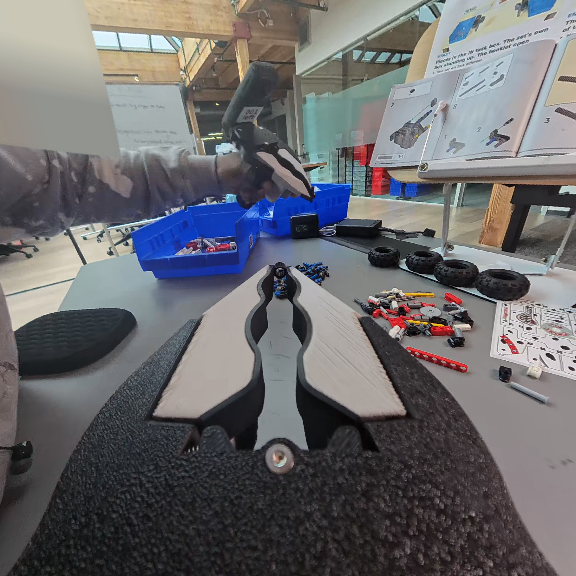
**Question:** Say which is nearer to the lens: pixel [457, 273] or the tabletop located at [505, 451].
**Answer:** The tabletop located at [505, 451].

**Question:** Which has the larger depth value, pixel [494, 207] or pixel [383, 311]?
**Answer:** Pixel [494, 207].

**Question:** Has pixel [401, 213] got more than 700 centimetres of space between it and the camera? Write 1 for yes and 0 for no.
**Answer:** 0

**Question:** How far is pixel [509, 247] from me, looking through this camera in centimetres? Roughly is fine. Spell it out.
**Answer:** One hundred seventy-four centimetres.

